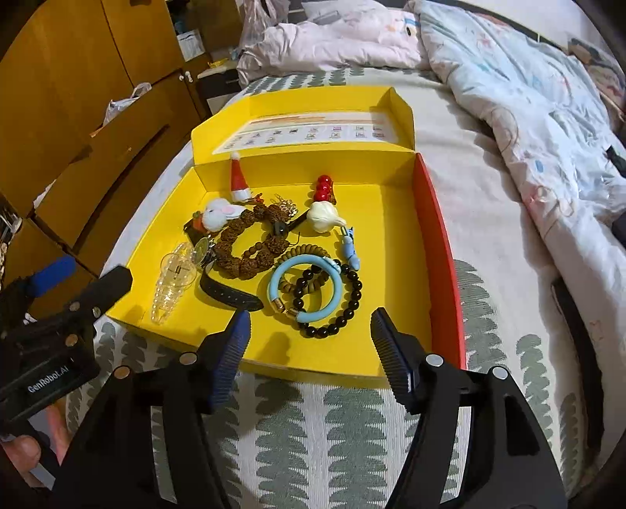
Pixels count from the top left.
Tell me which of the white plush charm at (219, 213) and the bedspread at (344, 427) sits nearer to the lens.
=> Going with the bedspread.
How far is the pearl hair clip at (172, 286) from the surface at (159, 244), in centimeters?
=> They're about 7.9 centimeters apart.
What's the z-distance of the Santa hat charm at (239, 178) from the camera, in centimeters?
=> Estimated at 31.0 centimeters.
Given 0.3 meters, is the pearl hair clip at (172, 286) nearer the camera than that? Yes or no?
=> yes
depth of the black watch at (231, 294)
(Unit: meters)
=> 0.210 meters from the camera.
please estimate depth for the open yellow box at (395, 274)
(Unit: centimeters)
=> The open yellow box at (395, 274) sits about 22.1 centimeters away.
